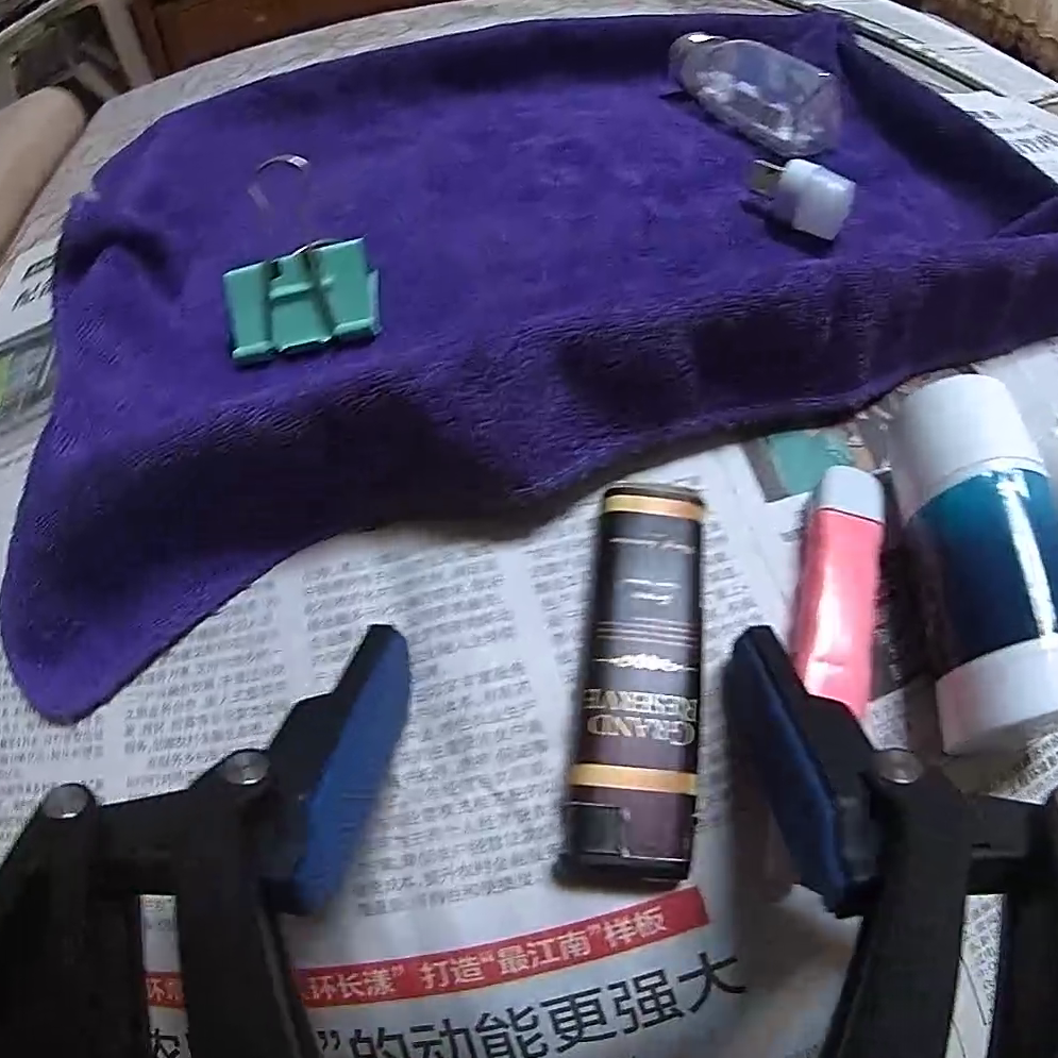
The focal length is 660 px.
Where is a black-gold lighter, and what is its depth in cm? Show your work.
Location: (641, 672)
Opposite edges: (580, 677), (700, 690)
Size in the image = √((700 - 580)² + (690 - 677)²) = 121 px
Actual size ≈ 2.2 cm
Distance = focal length · actual size / size in the image = 660 · 2.2 / 121 = 12.0 cm
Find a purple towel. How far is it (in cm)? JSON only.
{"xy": [593, 254], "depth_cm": 19.1}
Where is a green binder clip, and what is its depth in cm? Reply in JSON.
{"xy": [311, 298], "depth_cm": 16.5}
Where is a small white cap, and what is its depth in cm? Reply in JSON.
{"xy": [960, 427], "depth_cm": 11.8}
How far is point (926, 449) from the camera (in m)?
0.123
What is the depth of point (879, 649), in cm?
12.5
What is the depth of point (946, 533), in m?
0.113
